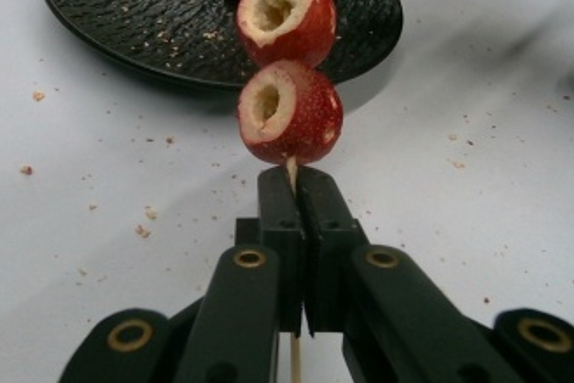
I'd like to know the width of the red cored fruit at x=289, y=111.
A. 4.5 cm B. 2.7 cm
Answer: B
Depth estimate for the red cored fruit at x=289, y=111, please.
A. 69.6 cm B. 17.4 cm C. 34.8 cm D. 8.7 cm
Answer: D
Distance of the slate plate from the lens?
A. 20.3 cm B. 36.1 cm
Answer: A
